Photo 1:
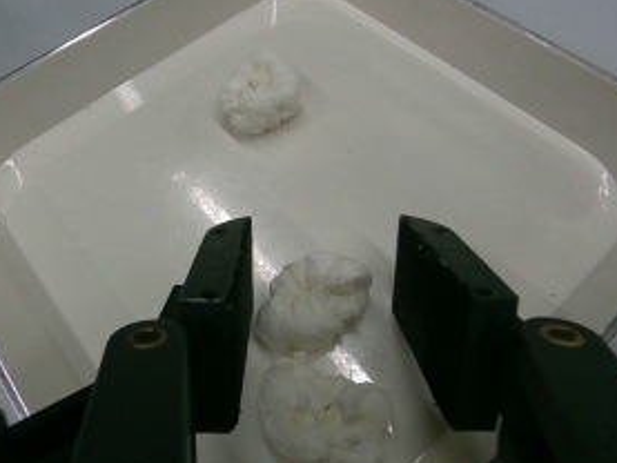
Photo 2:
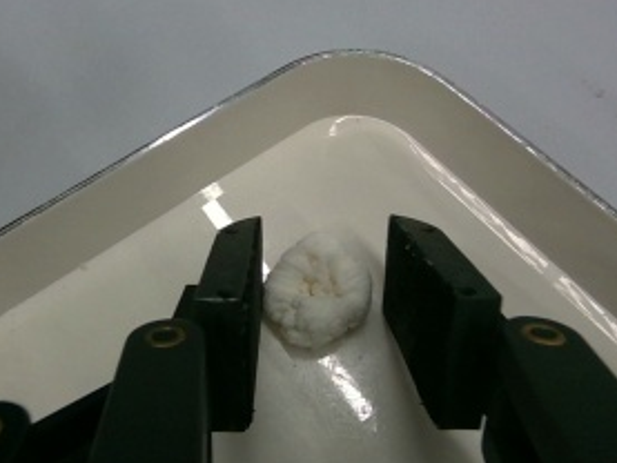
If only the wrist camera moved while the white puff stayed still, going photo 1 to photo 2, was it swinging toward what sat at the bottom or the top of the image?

the top

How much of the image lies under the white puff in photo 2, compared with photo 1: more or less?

less

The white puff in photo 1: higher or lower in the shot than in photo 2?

higher

